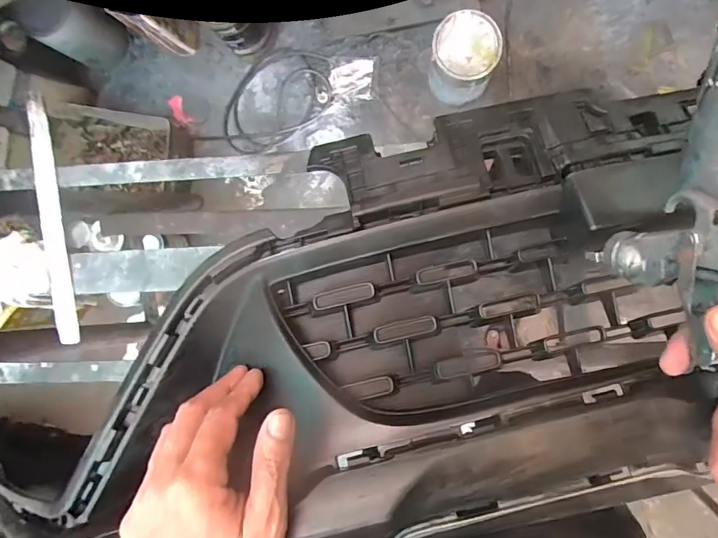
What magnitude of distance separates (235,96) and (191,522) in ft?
4.17

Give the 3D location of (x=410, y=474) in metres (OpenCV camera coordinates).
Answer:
(0.032, 0.126, 0.276)

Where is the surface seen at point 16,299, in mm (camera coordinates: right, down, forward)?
(-409, 36, 584)

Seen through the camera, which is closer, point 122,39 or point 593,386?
point 593,386

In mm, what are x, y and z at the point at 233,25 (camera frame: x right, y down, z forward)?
(-304, -598, 1145)

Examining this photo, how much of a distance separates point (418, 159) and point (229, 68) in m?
1.13

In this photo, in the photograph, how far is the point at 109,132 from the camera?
4.424ft

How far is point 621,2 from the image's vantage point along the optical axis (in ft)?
3.73

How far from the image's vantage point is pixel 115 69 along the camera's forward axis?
1.31 meters

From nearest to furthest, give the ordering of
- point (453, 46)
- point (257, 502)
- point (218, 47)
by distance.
point (257, 502) → point (453, 46) → point (218, 47)

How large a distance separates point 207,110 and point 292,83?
10.17 inches

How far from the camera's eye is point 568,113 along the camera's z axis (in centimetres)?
35.1

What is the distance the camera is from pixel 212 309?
1.163ft

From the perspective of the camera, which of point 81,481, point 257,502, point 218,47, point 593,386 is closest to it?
point 257,502

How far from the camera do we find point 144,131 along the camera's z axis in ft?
4.39

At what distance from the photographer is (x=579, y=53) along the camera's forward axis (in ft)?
3.81

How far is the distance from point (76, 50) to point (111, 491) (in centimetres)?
128.3

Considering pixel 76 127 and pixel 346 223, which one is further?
pixel 76 127

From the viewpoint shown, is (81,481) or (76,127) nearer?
(81,481)

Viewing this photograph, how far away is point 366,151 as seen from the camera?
0.36 metres

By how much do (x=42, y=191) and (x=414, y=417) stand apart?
20.41 inches

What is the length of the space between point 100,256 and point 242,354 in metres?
0.32

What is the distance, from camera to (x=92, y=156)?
1.36 metres
